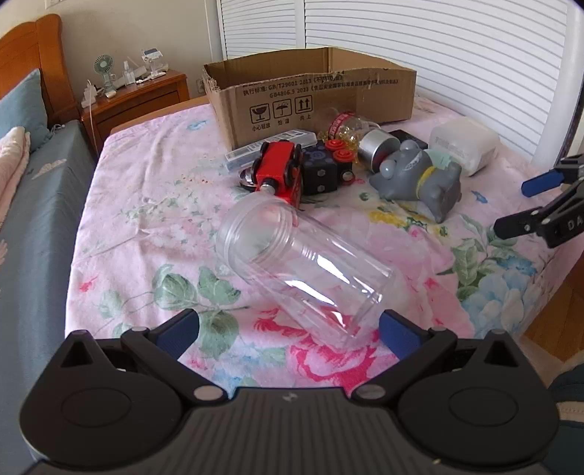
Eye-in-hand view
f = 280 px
Verify: the open brown cardboard box at (311, 93) has smaller depth from the camera than the red toy vehicle at (279, 173). Return JSON.
Answer:
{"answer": false}
Please report the distance between the lens and point (375, 25). In centimeters, please. Return JSON.
Answer:
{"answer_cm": 52.0}
If I'm looking through this camera, how far away is the pink floral bedspread at (144, 205)? In centimeters, please. Return JSON.
Answer:
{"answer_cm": 23.6}
nearer the camera? point (197, 239) or point (67, 153)
Return JSON.
Answer:
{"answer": "point (197, 239)"}
Between point (143, 169) and point (114, 276), which is at greater depth? Return JSON.
Answer:
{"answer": "point (143, 169)"}
